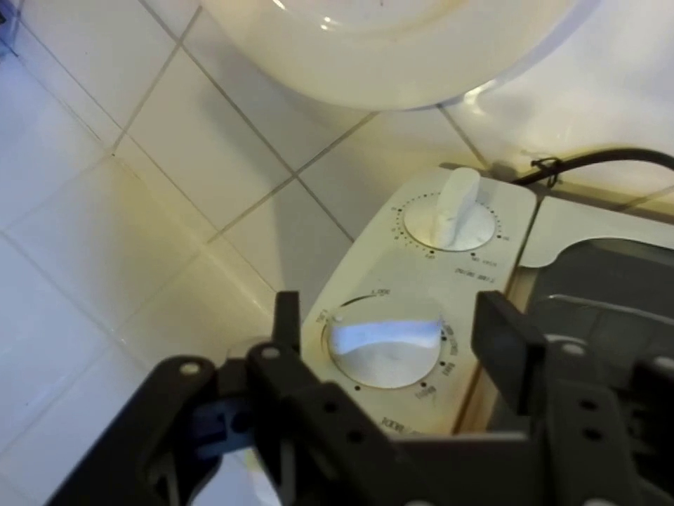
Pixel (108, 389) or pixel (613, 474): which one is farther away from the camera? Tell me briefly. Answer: My answer is pixel (108, 389).
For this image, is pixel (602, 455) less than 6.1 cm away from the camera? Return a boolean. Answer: false
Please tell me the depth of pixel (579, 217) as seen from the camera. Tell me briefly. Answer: It's 24.3 cm away.
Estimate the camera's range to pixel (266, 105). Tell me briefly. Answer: Estimated at 32.6 cm.
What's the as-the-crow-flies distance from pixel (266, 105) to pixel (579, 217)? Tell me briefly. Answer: Close to 19.2 cm.
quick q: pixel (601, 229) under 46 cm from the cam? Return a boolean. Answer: true
